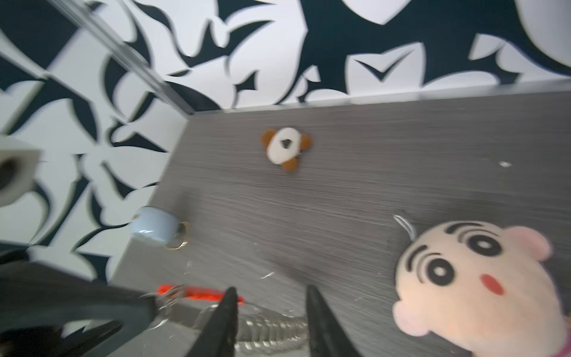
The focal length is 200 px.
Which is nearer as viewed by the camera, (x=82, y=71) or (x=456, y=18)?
(x=456, y=18)

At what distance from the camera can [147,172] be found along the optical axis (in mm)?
636

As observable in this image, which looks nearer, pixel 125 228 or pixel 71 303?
pixel 71 303

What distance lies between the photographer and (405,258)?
0.21 metres

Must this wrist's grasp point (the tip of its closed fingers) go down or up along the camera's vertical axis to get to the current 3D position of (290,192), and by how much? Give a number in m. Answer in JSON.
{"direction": "up", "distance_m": 0.030}

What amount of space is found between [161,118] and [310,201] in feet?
1.85

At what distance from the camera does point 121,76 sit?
54.8 centimetres

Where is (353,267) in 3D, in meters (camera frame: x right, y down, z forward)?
(0.115, 0.117, 0.286)

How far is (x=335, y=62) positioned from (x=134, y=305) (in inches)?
17.02

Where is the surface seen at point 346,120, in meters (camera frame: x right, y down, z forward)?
(0.144, -0.110, 0.390)

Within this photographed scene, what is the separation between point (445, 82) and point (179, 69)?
1.952ft

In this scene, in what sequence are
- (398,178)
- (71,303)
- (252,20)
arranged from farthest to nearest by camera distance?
1. (252,20)
2. (398,178)
3. (71,303)

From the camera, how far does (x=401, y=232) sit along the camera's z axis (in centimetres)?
27.8

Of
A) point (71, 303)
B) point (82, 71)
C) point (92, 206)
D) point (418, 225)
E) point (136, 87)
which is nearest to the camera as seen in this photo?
point (71, 303)

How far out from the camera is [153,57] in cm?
53.6

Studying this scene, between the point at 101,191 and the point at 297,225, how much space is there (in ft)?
1.79

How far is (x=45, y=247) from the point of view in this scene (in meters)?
0.46

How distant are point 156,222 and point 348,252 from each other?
1.178ft

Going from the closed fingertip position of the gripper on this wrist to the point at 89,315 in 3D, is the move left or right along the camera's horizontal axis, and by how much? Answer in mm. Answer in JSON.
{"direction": "left", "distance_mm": 102}

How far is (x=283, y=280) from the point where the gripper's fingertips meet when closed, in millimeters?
250

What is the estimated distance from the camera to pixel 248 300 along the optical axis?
335 millimetres

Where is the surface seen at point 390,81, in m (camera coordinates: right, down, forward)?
(0.220, -0.174, 0.372)

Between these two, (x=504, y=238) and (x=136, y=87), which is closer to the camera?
(x=504, y=238)

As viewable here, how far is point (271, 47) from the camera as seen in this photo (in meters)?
0.40

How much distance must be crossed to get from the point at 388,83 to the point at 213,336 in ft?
1.48

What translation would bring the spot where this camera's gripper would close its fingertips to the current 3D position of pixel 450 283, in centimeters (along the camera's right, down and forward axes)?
(15.6, 3.3, 7.9)

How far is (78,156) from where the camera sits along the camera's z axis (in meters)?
0.49
